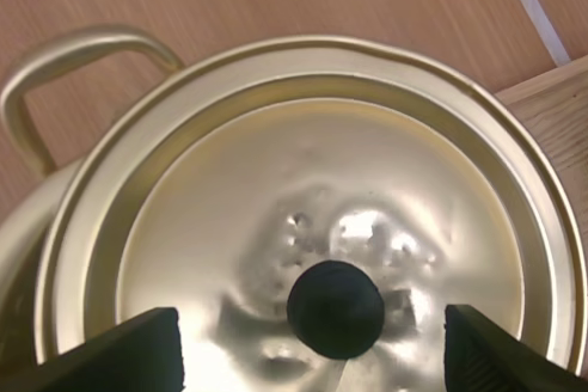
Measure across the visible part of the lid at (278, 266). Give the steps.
Actual size: about 17.0 cm
Endpoints: (42, 266), (583, 266)
Apparent size = 583 - 42 = 541 px
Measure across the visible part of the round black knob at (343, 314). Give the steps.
Actual size: about 2.9 cm
Endpoints: (297, 280), (375, 338)
Apparent size = sqrt((375 - 297)^2 + (338 - 280)^2) = 97 px
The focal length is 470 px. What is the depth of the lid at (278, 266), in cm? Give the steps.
Distance = focal length * actual size / apparent size = 470 * 17.0 / 541 = 14.8 cm
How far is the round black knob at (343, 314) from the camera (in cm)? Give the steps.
Distance = focal length * actual size / apparent size = 470 * 2.9 / 97 = 14.1 cm
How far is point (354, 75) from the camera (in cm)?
15.1
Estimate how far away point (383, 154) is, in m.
0.16
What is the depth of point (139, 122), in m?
0.14
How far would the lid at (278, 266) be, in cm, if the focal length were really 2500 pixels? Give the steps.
Distance = focal length * actual size / apparent size = 2500 * 17.0 / 541 = 78.6 cm
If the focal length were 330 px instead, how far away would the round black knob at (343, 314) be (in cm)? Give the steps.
Distance = focal length * actual size / apparent size = 330 * 2.9 / 97 = 9.9 cm
